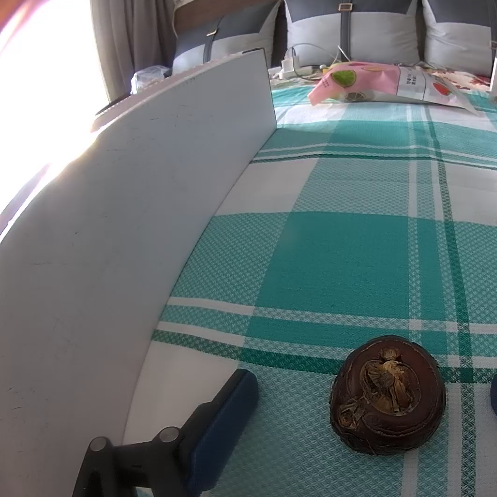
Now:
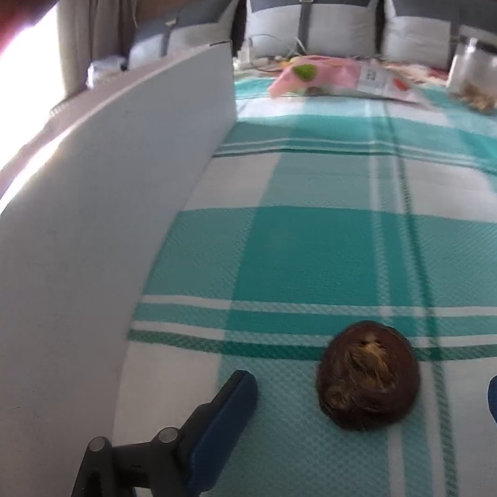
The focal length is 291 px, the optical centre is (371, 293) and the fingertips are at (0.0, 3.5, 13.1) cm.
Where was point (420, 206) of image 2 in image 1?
[460, 212]
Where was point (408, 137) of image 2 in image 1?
[449, 141]
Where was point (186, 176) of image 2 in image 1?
[220, 181]
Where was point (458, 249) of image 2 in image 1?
out of view
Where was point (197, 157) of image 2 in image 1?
[233, 163]
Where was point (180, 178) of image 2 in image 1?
[214, 183]
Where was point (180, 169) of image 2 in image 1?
[214, 174]
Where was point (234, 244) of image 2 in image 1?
[263, 249]
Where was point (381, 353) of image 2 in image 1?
[400, 372]
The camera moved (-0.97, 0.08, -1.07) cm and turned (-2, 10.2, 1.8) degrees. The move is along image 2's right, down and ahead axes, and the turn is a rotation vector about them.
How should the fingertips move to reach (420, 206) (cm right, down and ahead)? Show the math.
Same point in image 1: (460, 212)
Lens distortion: too large to triangulate
Estimated depth ≈ 18.6 cm
Right of the camera ≈ 3.3 cm
Down from the camera ≈ -5.8 cm
Offset = (right, down, depth) - fingertips = (3.3, -5.8, 18.6) - (0.0, 3.5, 13.1) = (3.3, -9.3, 5.5) cm
Between the fingers? no
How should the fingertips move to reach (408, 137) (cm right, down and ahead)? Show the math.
Same point in image 1: (449, 141)
Lens distortion: too large to triangulate
Estimated depth ≈ 25.0 cm
Right of the camera ≈ 3.6 cm
Down from the camera ≈ -15.1 cm
Offset = (right, down, depth) - fingertips = (3.6, -15.1, 25.0) - (0.0, 3.5, 13.1) = (3.6, -18.6, 11.9) cm
Between the fingers? no
